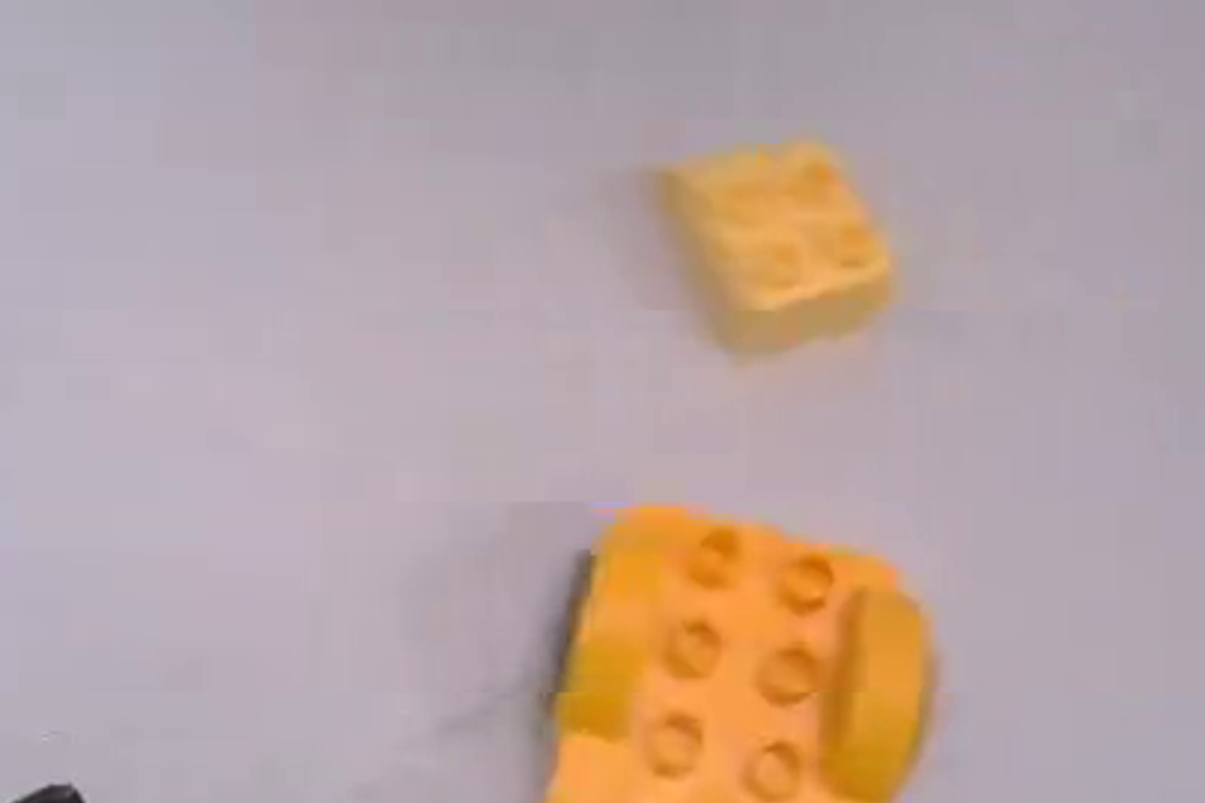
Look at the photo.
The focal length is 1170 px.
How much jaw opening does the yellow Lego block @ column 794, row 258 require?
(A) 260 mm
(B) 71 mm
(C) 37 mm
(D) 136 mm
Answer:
C
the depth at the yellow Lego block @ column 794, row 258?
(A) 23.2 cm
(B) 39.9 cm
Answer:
A
